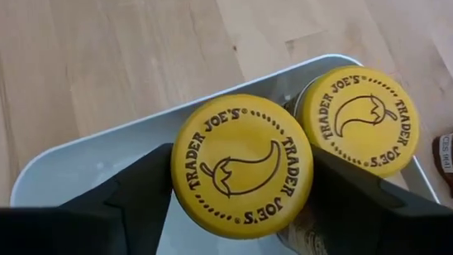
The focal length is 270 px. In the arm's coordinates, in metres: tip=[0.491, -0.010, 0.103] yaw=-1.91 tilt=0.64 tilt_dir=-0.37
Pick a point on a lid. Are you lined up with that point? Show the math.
Lid: pixel (186, 204)
Spot straight below the gripper: (238, 153)
Gap right in the image ≈ -0.020 m
Gap up in the image ≈ -0.019 m
Image right, in the arm's axes = (cos(yaw), sin(yaw)) = (cos(-1.91), sin(-1.91)) = (-0.333, -0.943)
Image up, in the arm's axes = (-sin(yaw), cos(yaw)) = (0.943, -0.333)
Move = gap right * image right + gap up * image up = -0.020 * (-0.333, -0.943) + (-0.019) * (0.943, -0.333) = (-0.011, 0.025) m
Target = tip + move = (0.491, -0.010) + (-0.011, 0.025) = (0.480, 0.015) m
Distance to move = sqrt((-0.011)^2 + 0.025^2) = 0.027 m
Lined up (within 0.02 m)? 0.027 >= 0.02, so no
